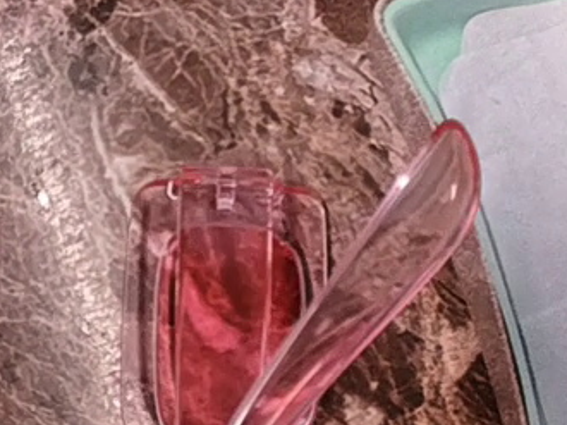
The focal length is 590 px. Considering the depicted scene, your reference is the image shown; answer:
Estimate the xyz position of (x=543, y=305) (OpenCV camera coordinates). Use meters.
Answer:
(0.063, 0.021, 0.131)

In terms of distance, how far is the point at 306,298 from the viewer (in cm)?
13.4

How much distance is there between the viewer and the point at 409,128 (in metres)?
0.130

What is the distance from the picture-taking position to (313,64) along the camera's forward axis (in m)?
0.140

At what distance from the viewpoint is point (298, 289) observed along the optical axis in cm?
13.4

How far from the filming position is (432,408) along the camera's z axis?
0.435 ft

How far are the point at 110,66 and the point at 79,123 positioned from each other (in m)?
0.016

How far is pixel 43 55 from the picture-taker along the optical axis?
13.9 centimetres

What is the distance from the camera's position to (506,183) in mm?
134

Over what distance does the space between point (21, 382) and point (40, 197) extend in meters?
0.047

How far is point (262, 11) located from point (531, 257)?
3.45 inches

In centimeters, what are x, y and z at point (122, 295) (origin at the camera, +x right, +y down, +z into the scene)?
(-3.8, 1.9, 13.4)

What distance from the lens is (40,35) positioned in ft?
0.459

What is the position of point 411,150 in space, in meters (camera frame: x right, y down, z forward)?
(0.029, -0.014, 0.132)

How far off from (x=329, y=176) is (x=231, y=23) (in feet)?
0.147

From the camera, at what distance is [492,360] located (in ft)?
0.411

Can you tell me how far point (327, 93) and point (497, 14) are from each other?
0.161 ft

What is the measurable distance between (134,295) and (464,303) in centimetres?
7.8
